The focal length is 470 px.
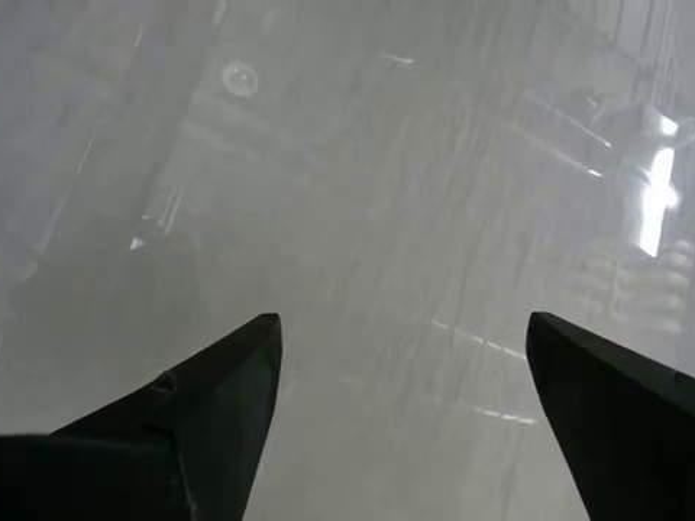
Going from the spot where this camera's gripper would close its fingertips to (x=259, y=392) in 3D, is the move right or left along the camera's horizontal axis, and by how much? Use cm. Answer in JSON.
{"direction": "left", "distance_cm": 3.2}

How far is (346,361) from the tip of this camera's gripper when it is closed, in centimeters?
8.9

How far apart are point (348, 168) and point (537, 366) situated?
12.0 cm

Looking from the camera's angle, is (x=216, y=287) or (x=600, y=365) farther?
(x=216, y=287)

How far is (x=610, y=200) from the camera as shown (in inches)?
10.03

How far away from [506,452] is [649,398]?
0.173 meters

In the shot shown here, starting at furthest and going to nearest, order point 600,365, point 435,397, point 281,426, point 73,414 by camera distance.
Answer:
point 435,397 > point 281,426 > point 73,414 > point 600,365

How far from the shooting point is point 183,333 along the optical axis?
0.560 feet

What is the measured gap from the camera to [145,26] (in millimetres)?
169

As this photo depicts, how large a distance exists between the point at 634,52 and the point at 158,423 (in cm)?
32.1

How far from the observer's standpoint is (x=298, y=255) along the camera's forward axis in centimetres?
18.7

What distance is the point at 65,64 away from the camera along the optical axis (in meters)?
0.160

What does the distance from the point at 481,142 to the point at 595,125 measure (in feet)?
0.269

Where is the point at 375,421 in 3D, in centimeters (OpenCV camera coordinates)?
(1.2, 6.7, 19.7)

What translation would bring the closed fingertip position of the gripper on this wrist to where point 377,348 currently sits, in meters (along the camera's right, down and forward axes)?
(-0.003, 0.019, 0.089)

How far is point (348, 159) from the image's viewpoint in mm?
197

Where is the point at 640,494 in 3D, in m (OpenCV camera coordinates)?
(0.045, 0.036, 0.069)

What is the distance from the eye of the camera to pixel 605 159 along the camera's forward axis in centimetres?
25.6

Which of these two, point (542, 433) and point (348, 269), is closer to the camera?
point (348, 269)

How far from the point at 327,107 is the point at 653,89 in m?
0.214

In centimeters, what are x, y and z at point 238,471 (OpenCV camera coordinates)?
(-1.8, 3.5, 8.0)

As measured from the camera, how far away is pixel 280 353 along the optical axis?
104 millimetres

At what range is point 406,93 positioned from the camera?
20.8 cm

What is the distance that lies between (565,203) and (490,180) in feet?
0.164

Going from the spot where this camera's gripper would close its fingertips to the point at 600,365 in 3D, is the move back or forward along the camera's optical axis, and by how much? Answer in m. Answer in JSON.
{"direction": "back", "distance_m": 0.030}

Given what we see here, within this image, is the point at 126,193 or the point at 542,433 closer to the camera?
the point at 126,193

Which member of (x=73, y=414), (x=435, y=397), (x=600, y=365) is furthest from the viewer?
(x=435, y=397)
